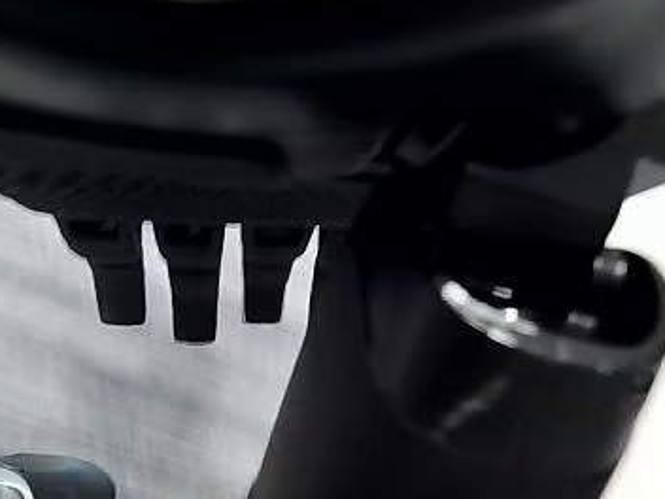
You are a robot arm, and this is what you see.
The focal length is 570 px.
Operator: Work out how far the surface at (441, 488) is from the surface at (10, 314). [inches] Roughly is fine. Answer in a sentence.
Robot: In the real scene, the surface at (441, 488) and the surface at (10, 314) are separated by 21in, point to point.
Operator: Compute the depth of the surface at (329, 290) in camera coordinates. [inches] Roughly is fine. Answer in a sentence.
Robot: The surface at (329, 290) has a depth from the camera of 3in.
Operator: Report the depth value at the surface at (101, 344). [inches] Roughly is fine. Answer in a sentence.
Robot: The range from the camera to the surface at (101, 344) is 21in.
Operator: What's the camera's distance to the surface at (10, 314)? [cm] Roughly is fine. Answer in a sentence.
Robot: The surface at (10, 314) lies at roughly 50cm from the camera.
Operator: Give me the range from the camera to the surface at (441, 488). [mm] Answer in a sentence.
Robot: The surface at (441, 488) appears at a camera distance of 63mm.
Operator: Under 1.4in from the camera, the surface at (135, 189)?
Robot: no
